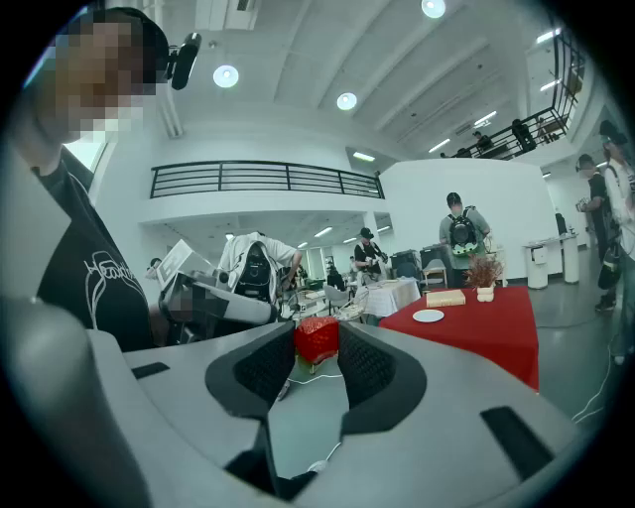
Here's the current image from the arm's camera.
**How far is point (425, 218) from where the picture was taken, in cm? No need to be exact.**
about 336 cm

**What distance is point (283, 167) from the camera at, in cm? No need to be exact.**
about 338 cm

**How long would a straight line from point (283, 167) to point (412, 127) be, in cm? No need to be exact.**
about 584 cm

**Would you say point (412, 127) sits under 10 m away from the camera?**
yes

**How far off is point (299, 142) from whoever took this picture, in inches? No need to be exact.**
about 146 in

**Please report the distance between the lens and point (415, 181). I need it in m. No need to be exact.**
about 3.47 m

